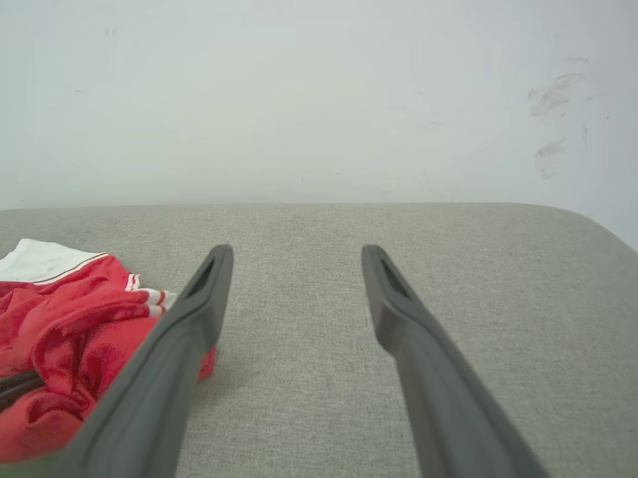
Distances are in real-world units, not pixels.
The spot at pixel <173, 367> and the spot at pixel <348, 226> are 35.8 cm apart.
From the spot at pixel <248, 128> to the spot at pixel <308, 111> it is 11.4 cm.
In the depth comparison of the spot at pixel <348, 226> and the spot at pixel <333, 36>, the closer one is the spot at pixel <348, 226>.
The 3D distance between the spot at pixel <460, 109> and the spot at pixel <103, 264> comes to 58.7 cm.
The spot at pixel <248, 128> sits 59.5 cm from the camera.
